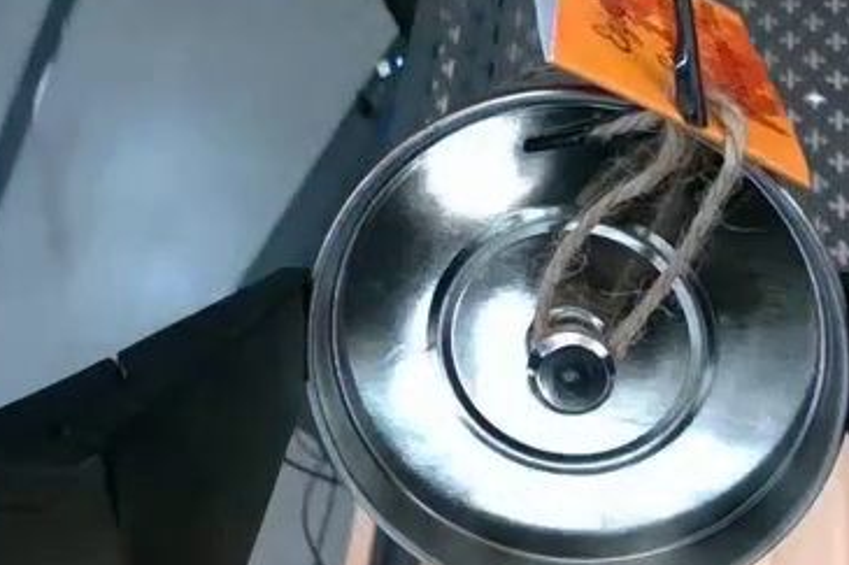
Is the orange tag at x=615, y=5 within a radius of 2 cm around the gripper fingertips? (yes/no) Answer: No
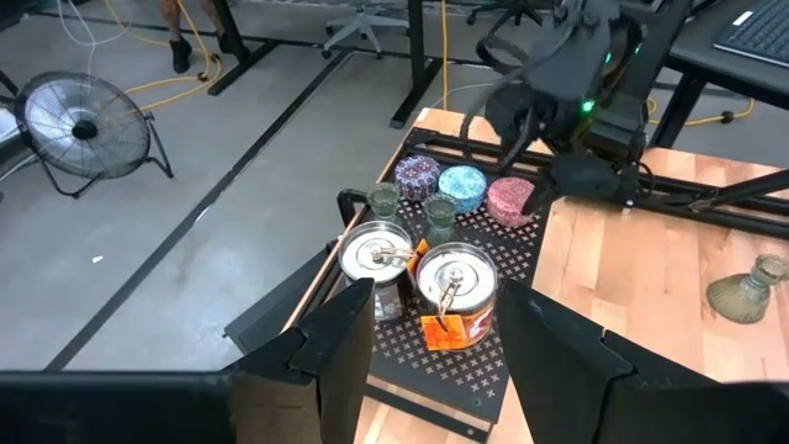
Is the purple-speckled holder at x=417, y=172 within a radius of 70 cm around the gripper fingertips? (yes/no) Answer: Yes
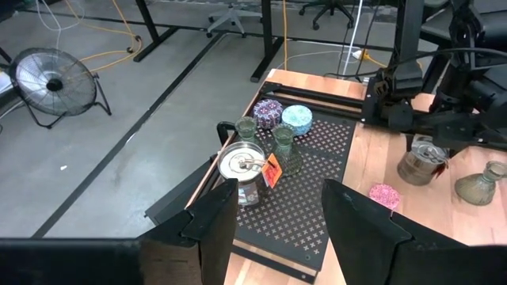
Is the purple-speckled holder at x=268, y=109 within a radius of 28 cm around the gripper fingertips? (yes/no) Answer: No
